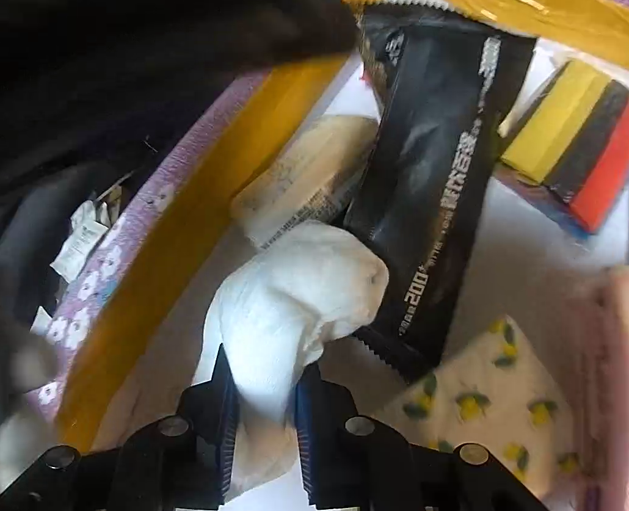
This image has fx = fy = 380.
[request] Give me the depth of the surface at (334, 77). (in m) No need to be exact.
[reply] Roughly 0.19 m
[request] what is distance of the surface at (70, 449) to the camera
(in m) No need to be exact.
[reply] Roughly 0.06 m
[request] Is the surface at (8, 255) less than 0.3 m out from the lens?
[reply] Nope
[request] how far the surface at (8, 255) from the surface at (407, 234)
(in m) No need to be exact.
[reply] Roughly 1.00 m
